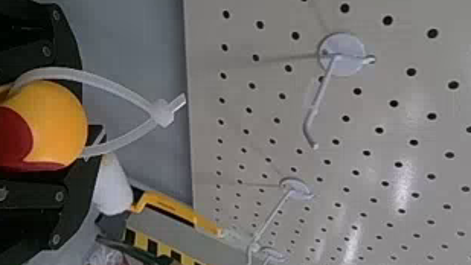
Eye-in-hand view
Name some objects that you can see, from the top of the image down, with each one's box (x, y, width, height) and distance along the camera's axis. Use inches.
1. white metal hook: [302, 34, 74, 115], 9.5 in
2. white metal hook: [247, 178, 67, 87], 14.6 in
3. yellow handled tool: [130, 187, 91, 51], 13.6 in

